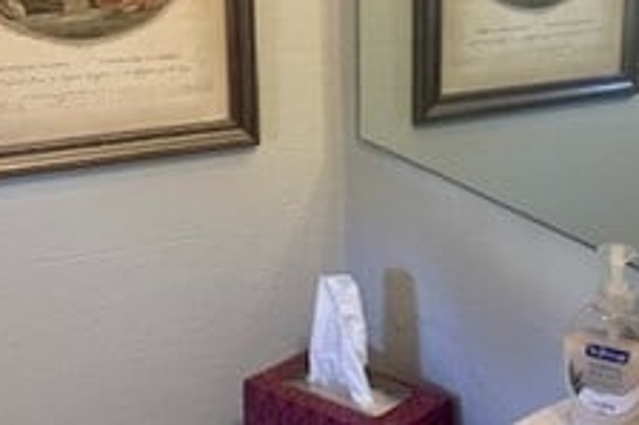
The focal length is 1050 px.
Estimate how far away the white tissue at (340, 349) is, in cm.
152.4
